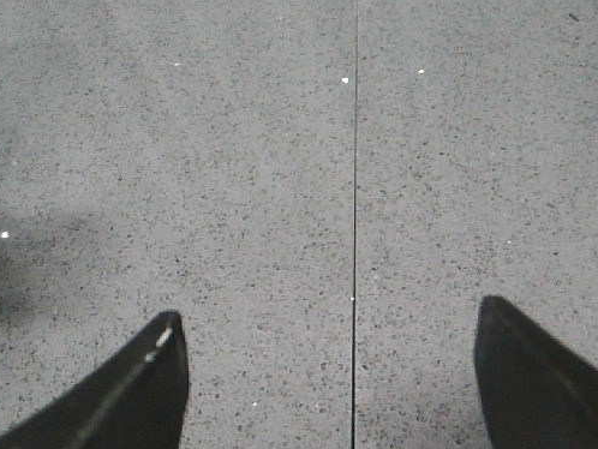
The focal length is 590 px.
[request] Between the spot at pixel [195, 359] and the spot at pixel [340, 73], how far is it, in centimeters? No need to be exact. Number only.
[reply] 24
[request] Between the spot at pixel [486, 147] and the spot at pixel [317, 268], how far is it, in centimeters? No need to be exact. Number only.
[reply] 14
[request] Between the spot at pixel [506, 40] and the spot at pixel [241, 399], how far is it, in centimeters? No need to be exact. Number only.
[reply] 32
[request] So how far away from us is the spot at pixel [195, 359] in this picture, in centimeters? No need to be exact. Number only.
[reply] 36
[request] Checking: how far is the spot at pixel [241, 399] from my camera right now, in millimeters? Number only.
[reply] 344
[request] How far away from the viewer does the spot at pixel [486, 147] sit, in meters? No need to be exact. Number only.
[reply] 0.40
